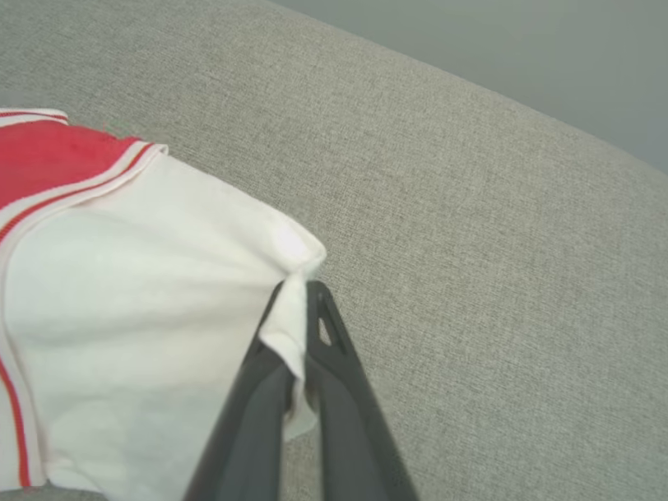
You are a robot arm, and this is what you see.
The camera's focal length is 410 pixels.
<question>Let me know the depth of pixel <653, 307>. In centimeters, please. Roughly is fine. Don't use digits.</question>
<answer>Twenty-six centimetres.</answer>
<question>Let me know the depth of pixel <574, 36>. In centimeters, please. Roughly is fine. Don't use digits.</question>
<answer>Forty-one centimetres.</answer>
<question>Let me know the depth of pixel <534, 25>. In centimeters, please. Roughly is fine. Don't use digits.</question>
<answer>Forty-one centimetres.</answer>
<question>Let me know the depth of pixel <378, 126>. In centimeters, please. Roughly is fine. Don't use digits.</question>
<answer>Twenty-six centimetres.</answer>
